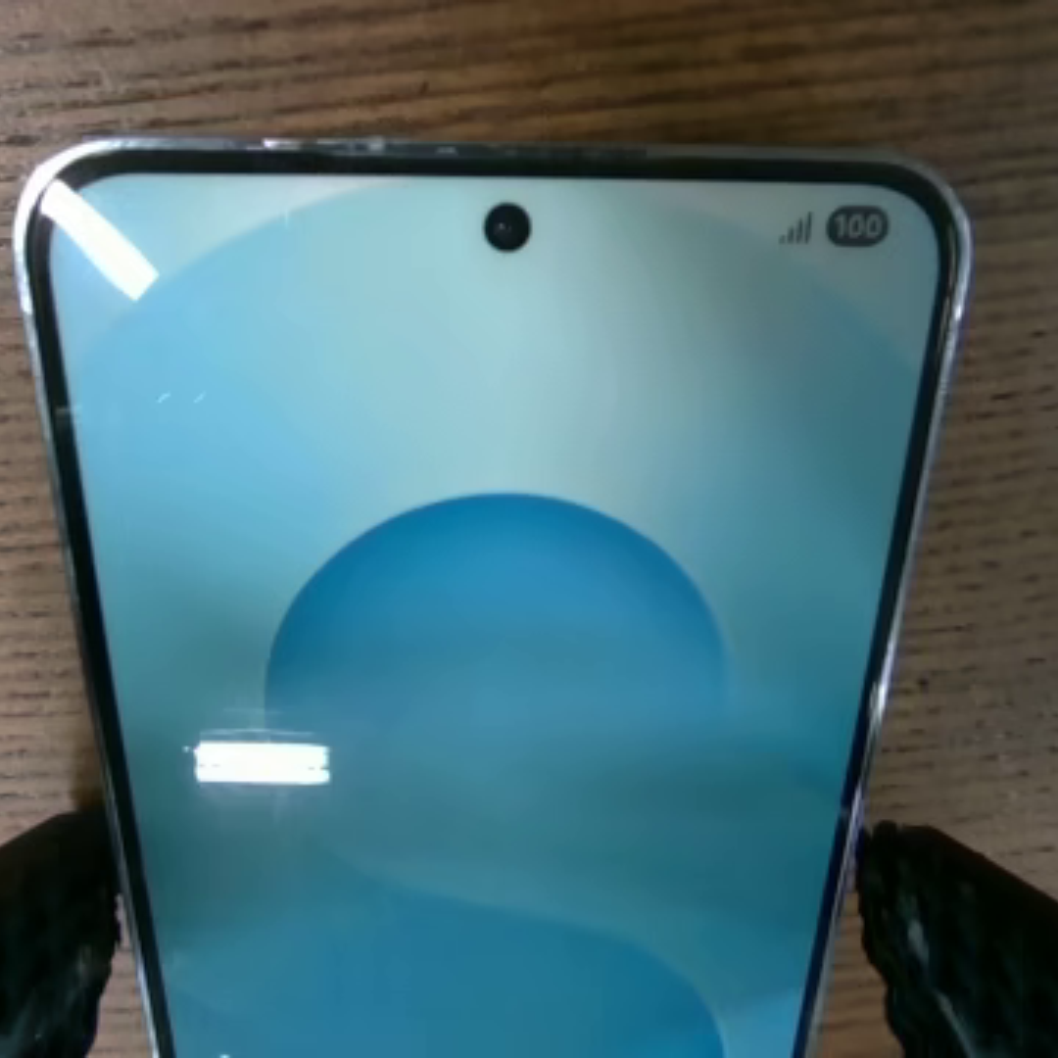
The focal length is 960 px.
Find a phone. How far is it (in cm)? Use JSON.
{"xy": [495, 398], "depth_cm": 7.5}
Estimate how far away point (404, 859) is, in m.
0.09
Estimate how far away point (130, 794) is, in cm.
8.8
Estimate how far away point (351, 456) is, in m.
0.08
